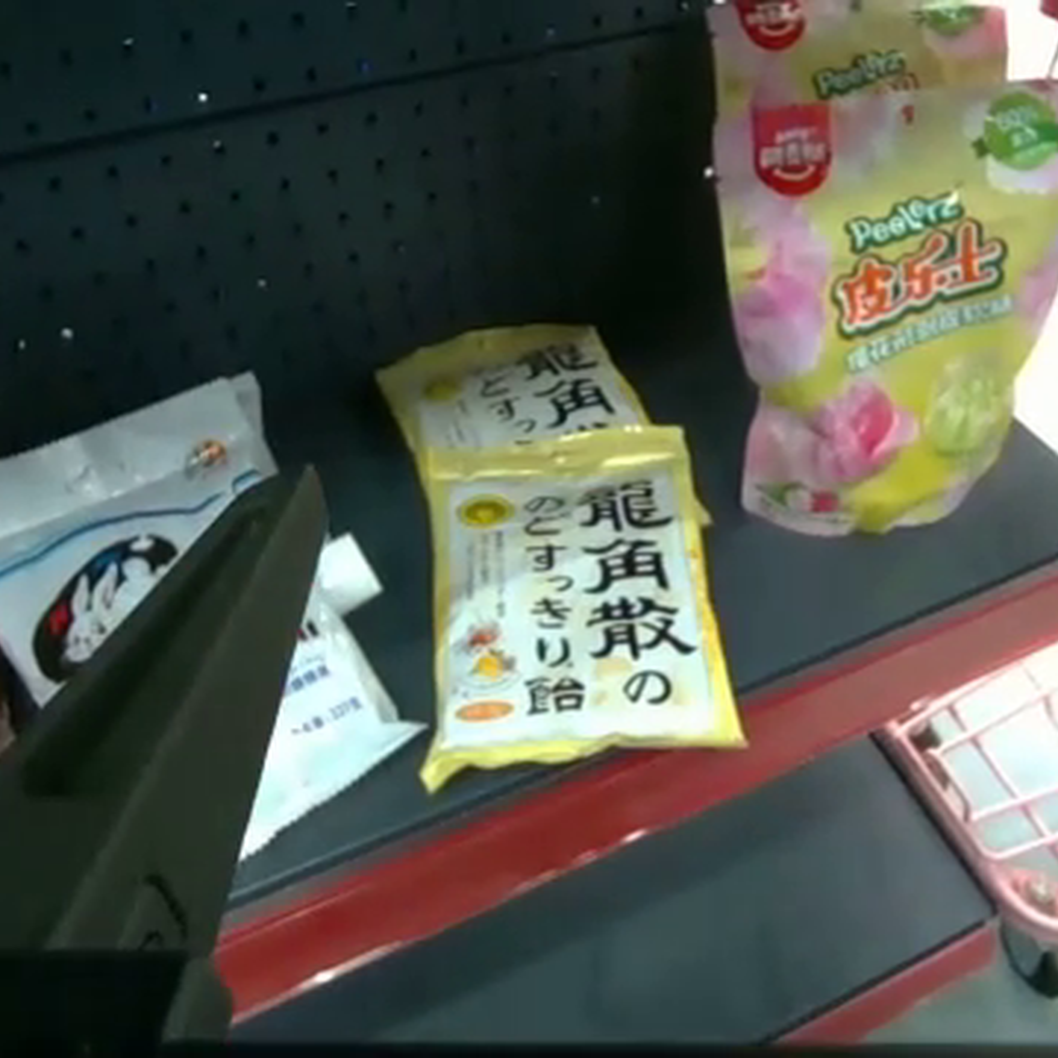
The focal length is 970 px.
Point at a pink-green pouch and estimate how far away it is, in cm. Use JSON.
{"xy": [897, 265], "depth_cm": 41.8}
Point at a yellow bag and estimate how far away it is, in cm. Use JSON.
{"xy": [571, 601], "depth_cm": 43.4}
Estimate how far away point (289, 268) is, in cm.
51.5
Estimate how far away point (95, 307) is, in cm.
48.4
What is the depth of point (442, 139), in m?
0.50
